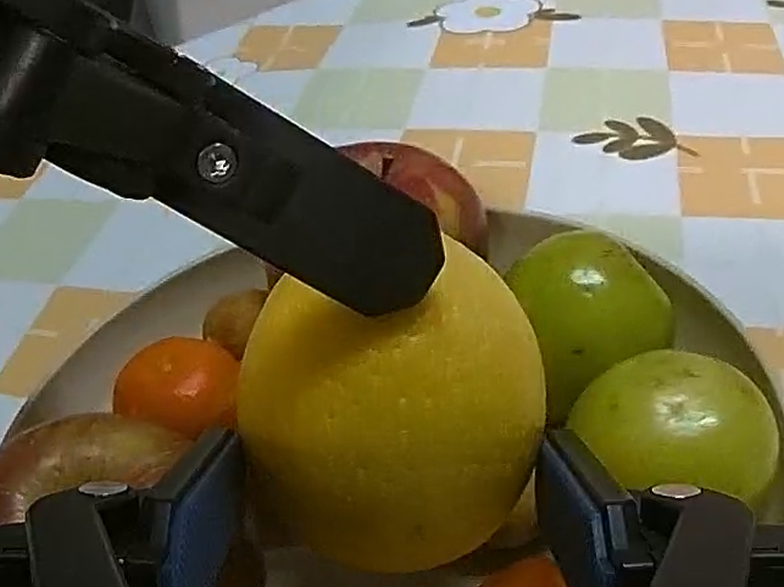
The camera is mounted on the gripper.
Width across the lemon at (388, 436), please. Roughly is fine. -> 45 millimetres.
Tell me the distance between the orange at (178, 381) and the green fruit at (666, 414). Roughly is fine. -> 118 millimetres.
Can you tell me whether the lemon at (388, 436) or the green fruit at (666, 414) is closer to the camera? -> The lemon.
